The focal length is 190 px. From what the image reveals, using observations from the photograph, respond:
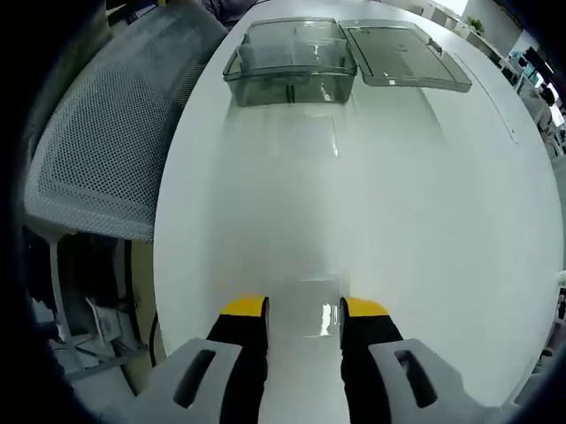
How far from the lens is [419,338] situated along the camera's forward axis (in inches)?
4.41

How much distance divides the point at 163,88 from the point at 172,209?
0.196m

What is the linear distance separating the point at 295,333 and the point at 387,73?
236 millimetres

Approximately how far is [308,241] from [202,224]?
88 millimetres

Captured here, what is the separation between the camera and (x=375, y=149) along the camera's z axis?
0.148 meters

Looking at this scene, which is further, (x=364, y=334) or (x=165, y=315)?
(x=165, y=315)

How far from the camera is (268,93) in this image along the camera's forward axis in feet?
0.472

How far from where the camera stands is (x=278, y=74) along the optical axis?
0.120 meters

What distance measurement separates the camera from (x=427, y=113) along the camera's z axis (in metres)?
0.158

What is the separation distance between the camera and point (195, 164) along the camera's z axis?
0.154 m

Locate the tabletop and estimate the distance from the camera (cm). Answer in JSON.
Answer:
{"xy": [424, 221], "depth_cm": 13.3}

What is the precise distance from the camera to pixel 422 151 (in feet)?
0.483

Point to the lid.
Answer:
[407,57]

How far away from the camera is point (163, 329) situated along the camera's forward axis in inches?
4.80

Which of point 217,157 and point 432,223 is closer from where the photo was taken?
point 432,223

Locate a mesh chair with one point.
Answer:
(97, 141)

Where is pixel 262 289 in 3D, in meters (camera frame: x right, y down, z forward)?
(-0.027, 0.055, 0.129)

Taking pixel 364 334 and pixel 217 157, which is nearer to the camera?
pixel 364 334

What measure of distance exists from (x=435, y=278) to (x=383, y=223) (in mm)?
73

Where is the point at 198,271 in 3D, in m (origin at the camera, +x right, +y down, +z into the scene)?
(-0.082, 0.047, 0.133)
